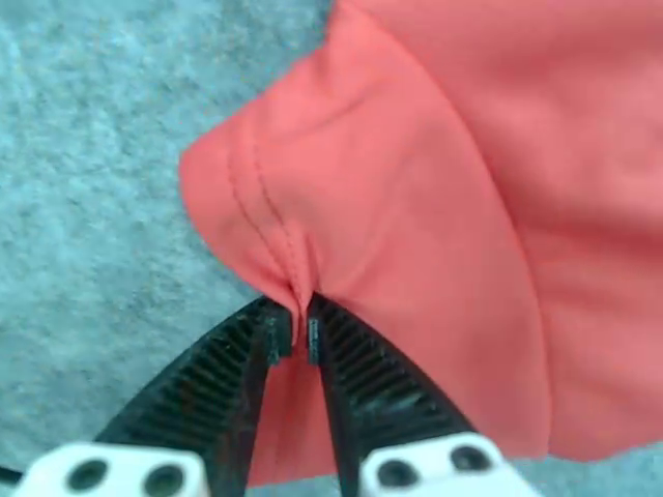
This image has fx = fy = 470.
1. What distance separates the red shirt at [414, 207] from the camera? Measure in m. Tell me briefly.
Relative to the camera, the red shirt at [414, 207] sits at a depth of 0.111m.
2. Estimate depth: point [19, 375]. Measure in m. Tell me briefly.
Point [19, 375] is at a depth of 0.128m.
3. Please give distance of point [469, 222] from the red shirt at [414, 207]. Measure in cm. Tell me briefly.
The Euclidean distance from point [469, 222] to the red shirt at [414, 207] measures 1.5cm.
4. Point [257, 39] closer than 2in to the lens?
No
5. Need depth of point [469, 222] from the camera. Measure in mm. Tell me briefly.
Measured from the camera, point [469, 222] is 114mm away.
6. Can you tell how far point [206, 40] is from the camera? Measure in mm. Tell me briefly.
From the viewpoint of this photo, point [206, 40] is 94mm away.
